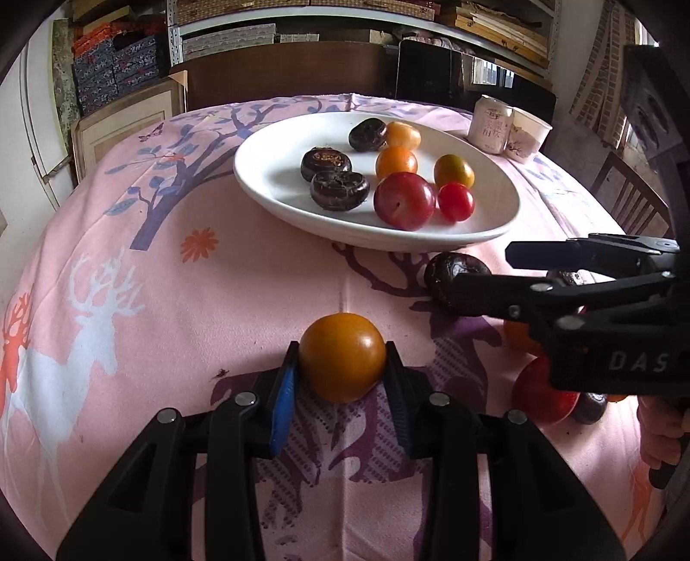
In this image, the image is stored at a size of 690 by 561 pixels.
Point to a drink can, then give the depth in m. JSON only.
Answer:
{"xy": [492, 125], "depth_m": 0.299}

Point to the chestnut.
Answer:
[449,276]

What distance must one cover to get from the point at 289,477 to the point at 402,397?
62mm

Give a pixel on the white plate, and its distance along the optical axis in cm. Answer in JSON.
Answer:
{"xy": [276, 173], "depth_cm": 21.6}

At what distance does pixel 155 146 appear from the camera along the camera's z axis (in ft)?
0.993

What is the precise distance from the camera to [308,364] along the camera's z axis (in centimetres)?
10.2

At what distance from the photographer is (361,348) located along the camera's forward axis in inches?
3.91

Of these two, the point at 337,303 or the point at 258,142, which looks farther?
the point at 258,142

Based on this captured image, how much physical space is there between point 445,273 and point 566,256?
8.0 cm

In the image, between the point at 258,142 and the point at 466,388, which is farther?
the point at 258,142

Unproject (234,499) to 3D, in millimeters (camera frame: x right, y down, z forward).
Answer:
(-24, 48, 41)

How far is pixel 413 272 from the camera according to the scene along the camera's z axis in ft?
0.544

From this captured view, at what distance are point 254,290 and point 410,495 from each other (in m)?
0.136

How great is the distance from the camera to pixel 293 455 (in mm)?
96

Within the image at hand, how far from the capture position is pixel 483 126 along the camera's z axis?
309 millimetres

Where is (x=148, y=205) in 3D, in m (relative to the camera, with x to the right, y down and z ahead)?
(-0.188, -0.077, 0.201)

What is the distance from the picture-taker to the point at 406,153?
0.649 ft

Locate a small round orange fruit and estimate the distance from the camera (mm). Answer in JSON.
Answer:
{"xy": [343, 356], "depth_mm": 97}

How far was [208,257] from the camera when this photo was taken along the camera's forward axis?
0.164 meters

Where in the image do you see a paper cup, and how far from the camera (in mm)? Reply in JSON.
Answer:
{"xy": [528, 134], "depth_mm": 284}

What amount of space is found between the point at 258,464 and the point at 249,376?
0.043 meters

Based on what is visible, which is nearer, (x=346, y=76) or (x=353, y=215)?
(x=353, y=215)
